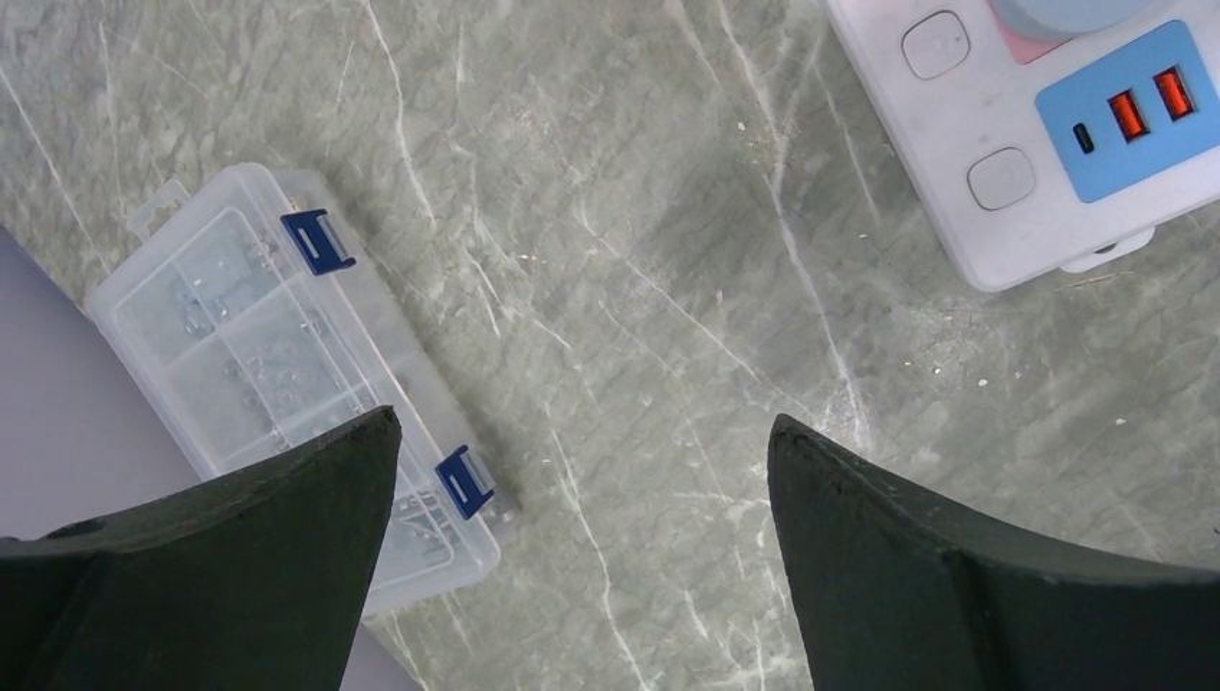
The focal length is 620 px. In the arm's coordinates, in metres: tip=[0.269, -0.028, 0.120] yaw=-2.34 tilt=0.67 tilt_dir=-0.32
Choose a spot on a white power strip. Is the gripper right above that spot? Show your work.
White power strip: at (947, 79)
Going straight down, the gripper lands at: (684, 317)
Offset right in the picture: about 0.078 m
Offset up in the picture: about 0.084 m
Picture right, in the arm's axes = (cos(yaw), sin(yaw)) = (cos(-2.34), sin(-2.34)) = (-0.696, -0.718)
Picture up, in the arm's axes = (-sin(yaw), cos(yaw)) = (0.718, -0.696)
Move = offset right * picture right + offset up * picture up = 0.078 * (-0.696, -0.718) + 0.084 * (0.718, -0.696) = (0.006, -0.114) m
New position = tip + move = (0.269, -0.028) + (0.006, -0.114) = (0.275, -0.142) m
Distance to move = sqrt(0.006^2 + (-0.114)^2) = 0.114 m
Lined up (within 0.02 m)? 0.114 >= 0.02, so no
